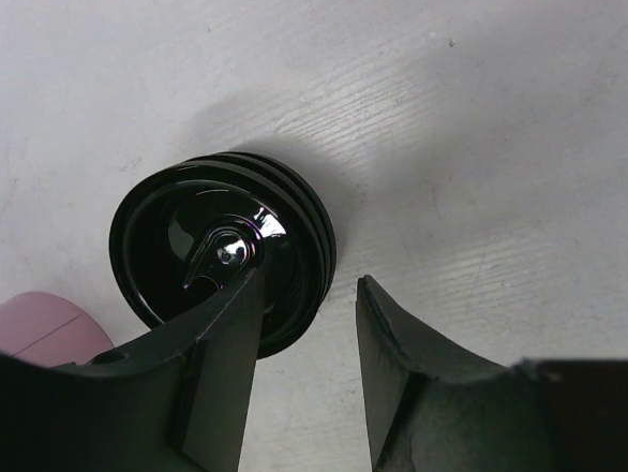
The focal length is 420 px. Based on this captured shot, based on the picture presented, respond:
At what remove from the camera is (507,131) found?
0.171 metres

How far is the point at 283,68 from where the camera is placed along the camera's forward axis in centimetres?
18.8

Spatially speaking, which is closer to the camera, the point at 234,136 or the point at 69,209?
the point at 234,136

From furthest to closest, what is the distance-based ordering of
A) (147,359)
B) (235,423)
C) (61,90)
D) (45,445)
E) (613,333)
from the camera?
(61,90)
(613,333)
(235,423)
(147,359)
(45,445)

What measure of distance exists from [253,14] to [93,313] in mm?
200

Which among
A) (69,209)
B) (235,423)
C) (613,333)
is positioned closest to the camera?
(235,423)

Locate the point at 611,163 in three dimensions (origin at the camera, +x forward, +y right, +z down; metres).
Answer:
(0.164, 0.119, -0.029)

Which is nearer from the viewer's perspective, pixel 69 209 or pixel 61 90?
pixel 61 90

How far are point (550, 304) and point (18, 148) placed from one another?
0.959ft

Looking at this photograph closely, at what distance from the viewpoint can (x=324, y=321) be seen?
0.725 feet

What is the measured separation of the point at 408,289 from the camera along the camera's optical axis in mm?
203

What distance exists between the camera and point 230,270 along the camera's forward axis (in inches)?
7.55

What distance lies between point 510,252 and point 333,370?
11.0 centimetres

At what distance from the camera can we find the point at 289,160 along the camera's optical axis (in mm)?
200

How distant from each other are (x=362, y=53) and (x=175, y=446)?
0.531 feet

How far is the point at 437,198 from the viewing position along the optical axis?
187 mm

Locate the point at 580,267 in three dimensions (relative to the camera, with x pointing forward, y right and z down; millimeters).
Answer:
(178, 115, 14)

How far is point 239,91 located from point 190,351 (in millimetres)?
148

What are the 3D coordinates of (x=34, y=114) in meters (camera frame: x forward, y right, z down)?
(0.232, -0.153, -0.067)

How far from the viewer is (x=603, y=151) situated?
0.163 metres

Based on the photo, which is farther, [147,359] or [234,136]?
[234,136]

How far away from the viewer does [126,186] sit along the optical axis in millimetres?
229

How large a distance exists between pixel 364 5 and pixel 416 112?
0.048m
